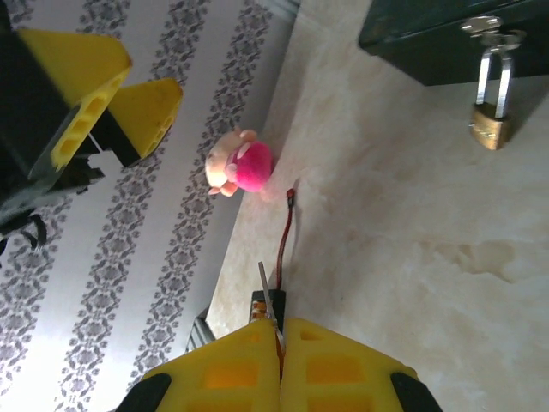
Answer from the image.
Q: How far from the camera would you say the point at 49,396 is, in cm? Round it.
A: 66
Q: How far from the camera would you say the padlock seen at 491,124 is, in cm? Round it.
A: 24
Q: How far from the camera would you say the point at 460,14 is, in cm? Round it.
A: 20
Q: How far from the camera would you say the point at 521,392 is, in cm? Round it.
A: 20
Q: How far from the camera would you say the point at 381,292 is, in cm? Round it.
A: 31
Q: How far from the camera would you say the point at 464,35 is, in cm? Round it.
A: 22
